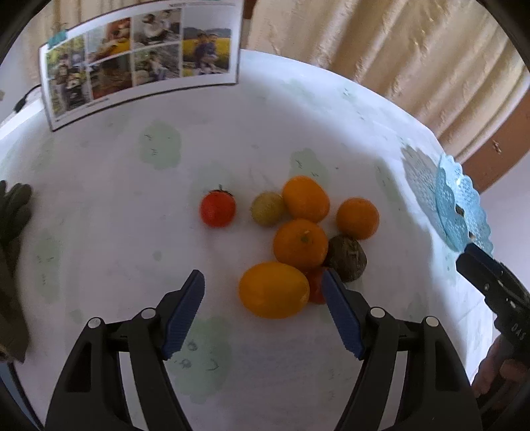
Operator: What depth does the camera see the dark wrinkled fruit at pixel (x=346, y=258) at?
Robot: It's about 14.3 cm away.
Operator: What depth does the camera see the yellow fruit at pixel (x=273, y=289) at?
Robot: It's about 11.3 cm away.
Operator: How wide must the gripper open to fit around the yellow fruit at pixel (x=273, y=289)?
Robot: 4.4 cm
